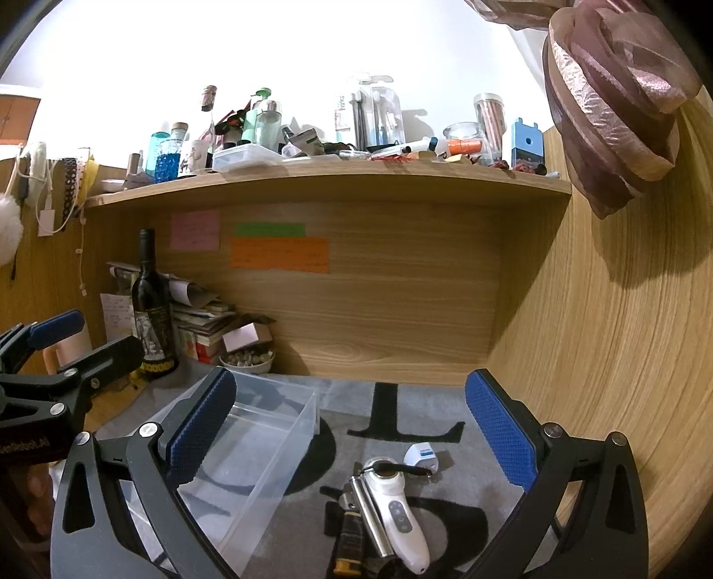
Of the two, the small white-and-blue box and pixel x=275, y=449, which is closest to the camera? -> The small white-and-blue box.
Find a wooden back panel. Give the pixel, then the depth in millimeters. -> x=401, y=303, 490 mm
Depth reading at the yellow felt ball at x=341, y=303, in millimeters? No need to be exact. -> Not found.
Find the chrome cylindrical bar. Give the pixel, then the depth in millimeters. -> x=372, y=516, 200 mm
